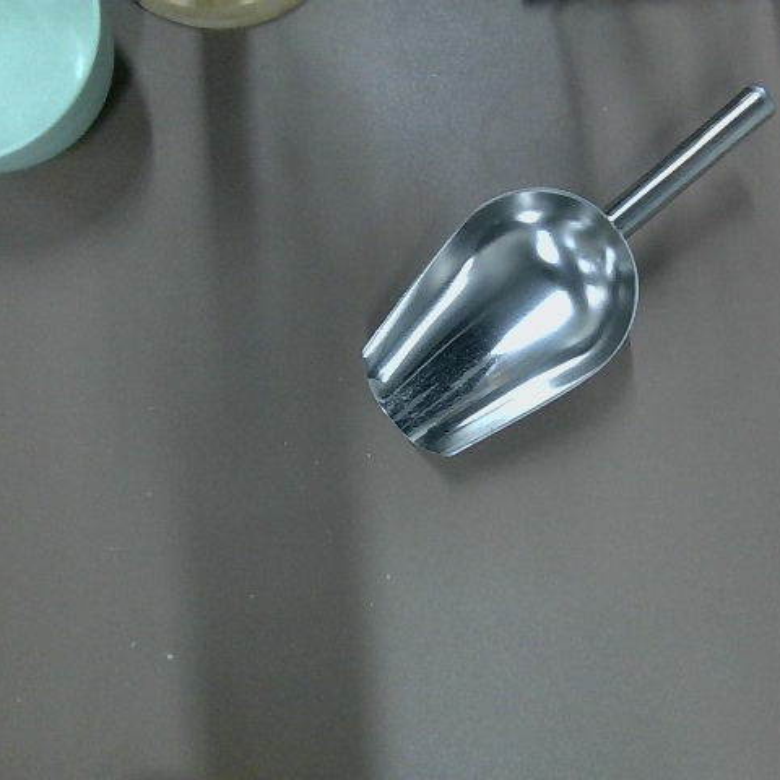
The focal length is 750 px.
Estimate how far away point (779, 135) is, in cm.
40.3
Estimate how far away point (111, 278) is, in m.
0.393
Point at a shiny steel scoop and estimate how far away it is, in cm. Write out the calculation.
Position in the image: (519, 309)
Edge pixels: (400, 427), (695, 132)
Apparent size = √((695 − 400)² + (427 − 132)²) = 417 px
Actual size ≈ 20.2 cm
Depth = focal length × actual size ÷ apparent size = 750 × 20.2 ÷ 417 = 36.3 cm
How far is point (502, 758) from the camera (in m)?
0.378
